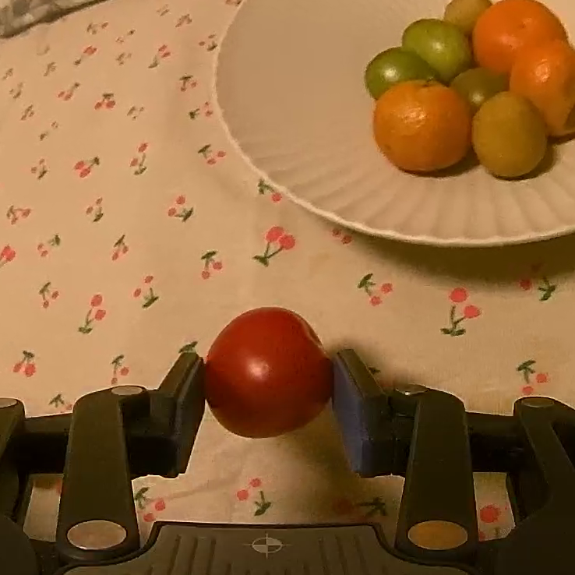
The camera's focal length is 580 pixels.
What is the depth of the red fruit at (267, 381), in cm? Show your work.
Actual size ≈ 3.1 cm
Edge pixels: (236, 317), (292, 430)
Apparent size = √((292 - 236)² + (430 - 317)²) = 126 px
Depth = focal length · actual size / apparent size = 580 · 3.1 / 126 = 14.3 cm
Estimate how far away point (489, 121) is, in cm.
18.3
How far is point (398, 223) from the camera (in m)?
0.176
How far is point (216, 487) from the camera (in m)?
0.184
